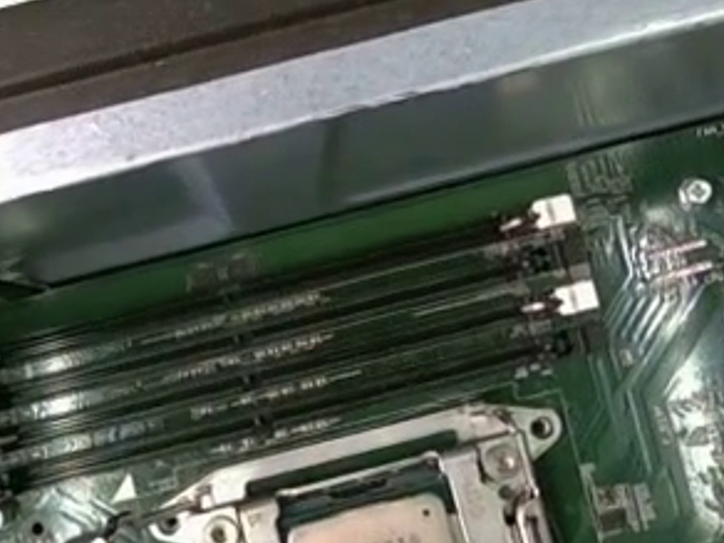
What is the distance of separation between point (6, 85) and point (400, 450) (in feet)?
0.538

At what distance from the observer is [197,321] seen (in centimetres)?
24.0

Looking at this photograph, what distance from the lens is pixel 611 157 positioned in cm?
24.9

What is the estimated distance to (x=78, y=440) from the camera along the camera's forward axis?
23.6cm

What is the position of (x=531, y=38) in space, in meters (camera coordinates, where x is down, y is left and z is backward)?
(-0.023, -0.016, -0.098)

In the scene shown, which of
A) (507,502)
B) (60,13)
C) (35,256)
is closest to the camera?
(60,13)

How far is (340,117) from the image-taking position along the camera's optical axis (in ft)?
0.323

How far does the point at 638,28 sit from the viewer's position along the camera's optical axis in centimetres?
9.9

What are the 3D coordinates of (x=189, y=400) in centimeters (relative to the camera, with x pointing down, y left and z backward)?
(3.2, 4.3, -23.8)

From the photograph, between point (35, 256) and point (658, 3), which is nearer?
point (658, 3)

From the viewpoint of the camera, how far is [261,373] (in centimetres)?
23.9

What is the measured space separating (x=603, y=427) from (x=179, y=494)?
10.5 cm

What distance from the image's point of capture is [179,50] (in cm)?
9.5

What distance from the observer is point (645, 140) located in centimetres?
24.8

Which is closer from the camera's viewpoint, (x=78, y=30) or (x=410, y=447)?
(x=78, y=30)

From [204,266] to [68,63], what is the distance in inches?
5.86

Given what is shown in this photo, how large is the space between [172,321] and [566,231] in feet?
0.323

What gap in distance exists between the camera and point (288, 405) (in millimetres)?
239

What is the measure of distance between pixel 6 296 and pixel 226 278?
0.174 ft

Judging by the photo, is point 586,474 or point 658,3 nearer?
point 658,3

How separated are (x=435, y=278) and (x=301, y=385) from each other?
0.042 metres

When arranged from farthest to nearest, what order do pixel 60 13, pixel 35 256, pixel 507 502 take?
pixel 507 502 > pixel 35 256 > pixel 60 13

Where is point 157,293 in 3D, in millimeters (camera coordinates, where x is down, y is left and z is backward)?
(6, 51, -240)
